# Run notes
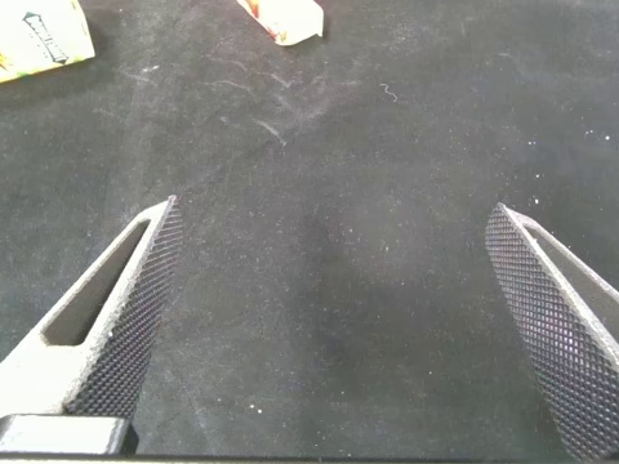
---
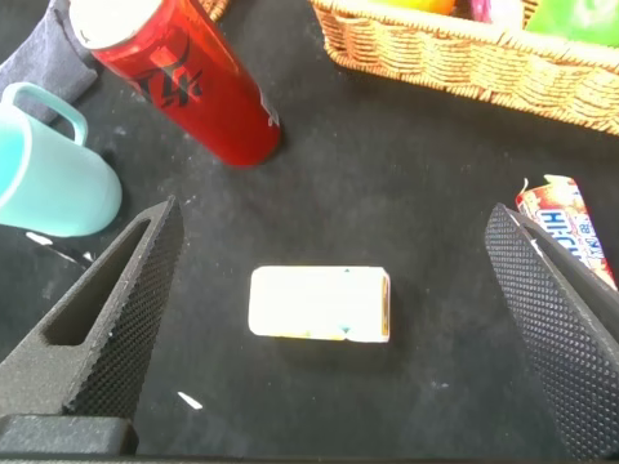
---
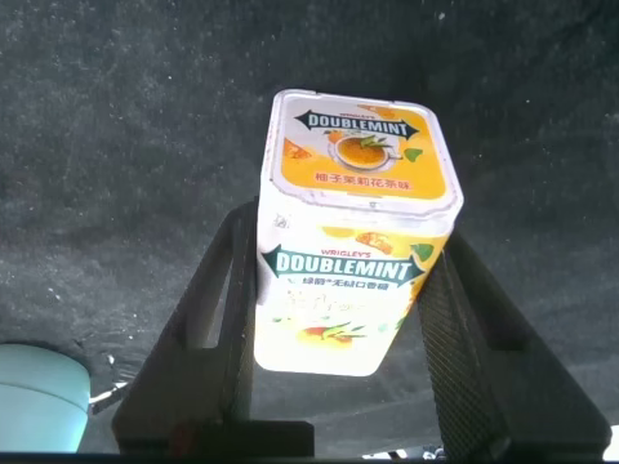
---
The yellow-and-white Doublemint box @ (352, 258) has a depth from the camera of 10 centimetres.
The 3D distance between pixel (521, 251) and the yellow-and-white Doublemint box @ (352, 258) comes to 8 centimetres.
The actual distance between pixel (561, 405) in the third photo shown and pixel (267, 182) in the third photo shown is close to 7 centimetres.
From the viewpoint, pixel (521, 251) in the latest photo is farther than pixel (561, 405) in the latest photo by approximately 7 centimetres.
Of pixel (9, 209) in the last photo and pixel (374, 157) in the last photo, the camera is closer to pixel (374, 157) in the last photo.
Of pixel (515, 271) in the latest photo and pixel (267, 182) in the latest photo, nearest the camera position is pixel (267, 182) in the latest photo.
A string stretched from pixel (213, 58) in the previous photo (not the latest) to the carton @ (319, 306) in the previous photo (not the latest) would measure 15 centimetres.
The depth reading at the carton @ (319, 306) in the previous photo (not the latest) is 24 centimetres.
